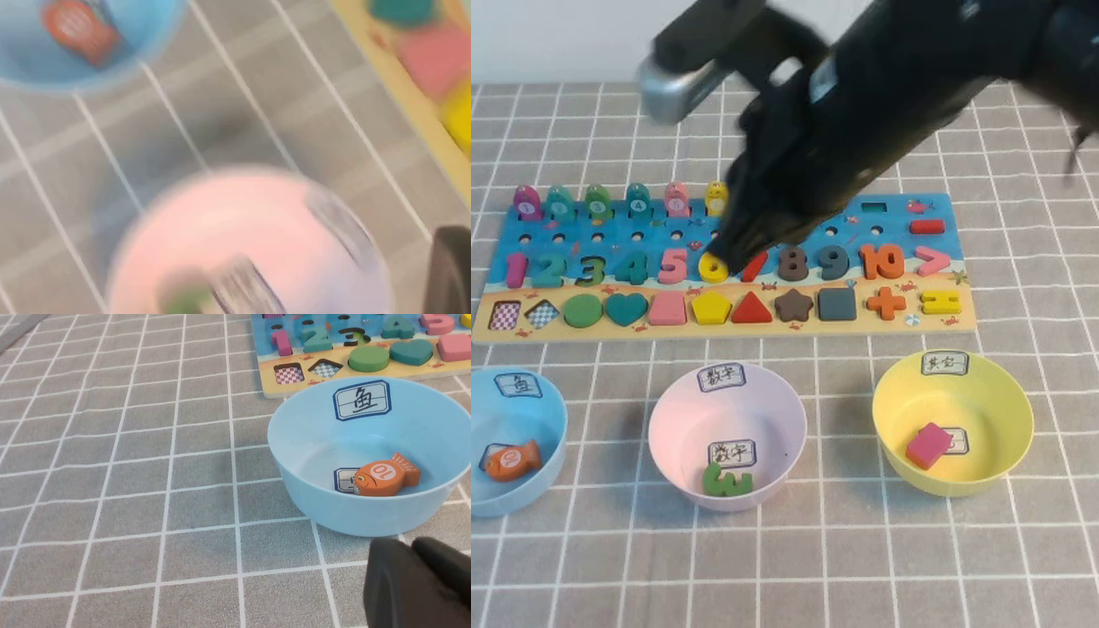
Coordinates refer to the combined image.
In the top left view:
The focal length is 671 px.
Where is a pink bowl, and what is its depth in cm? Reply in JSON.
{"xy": [243, 241], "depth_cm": 33.9}
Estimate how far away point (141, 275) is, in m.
0.318
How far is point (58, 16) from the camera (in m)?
0.356
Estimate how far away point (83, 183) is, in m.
0.342
